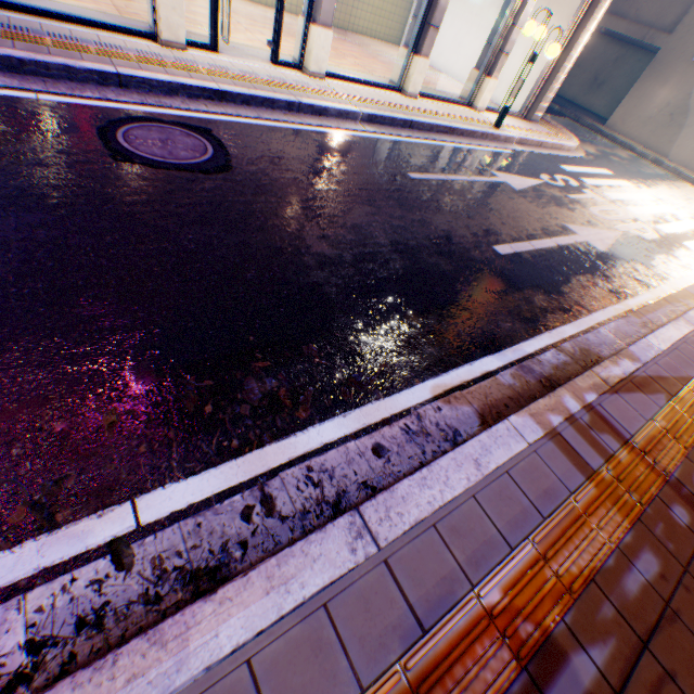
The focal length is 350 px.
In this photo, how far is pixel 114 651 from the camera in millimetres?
1253

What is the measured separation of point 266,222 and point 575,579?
3825 millimetres

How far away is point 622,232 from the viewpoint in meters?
7.35

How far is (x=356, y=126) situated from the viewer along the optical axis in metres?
6.83

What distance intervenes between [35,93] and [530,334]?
6395 millimetres

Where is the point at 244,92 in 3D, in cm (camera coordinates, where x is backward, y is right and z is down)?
(-564, -166, -413)

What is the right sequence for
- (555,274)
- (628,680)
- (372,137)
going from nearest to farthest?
(628,680) → (555,274) → (372,137)

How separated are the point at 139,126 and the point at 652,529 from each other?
6.40 meters

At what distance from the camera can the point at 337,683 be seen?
4.48 feet

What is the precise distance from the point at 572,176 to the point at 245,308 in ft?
34.8

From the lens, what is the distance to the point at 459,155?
7.63 metres

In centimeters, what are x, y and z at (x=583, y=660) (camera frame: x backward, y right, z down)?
(-166, 114, 150)

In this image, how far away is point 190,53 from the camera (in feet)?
20.3

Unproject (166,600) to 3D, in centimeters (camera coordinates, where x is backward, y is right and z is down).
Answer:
(-153, -79, 111)

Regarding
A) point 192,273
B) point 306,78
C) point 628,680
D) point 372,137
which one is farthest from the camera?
point 306,78

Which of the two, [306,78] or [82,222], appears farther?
[306,78]

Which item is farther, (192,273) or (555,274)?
(555,274)

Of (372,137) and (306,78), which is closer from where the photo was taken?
(372,137)

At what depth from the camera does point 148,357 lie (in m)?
2.29

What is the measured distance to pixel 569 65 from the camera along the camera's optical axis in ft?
36.3

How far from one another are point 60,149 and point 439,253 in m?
4.27

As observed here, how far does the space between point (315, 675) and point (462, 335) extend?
9.15 feet

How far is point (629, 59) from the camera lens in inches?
795
